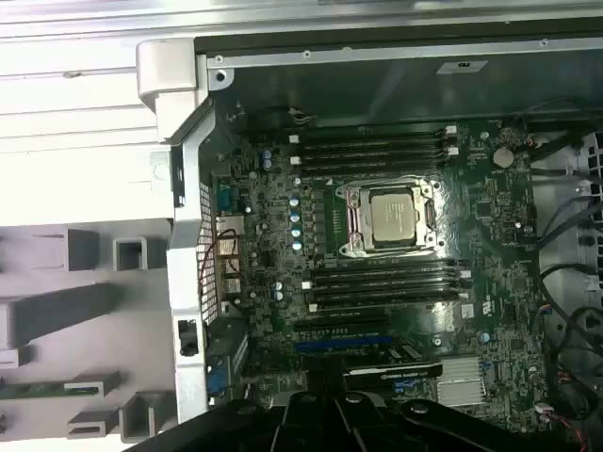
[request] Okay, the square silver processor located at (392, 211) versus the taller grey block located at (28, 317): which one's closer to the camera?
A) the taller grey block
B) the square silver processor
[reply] A)
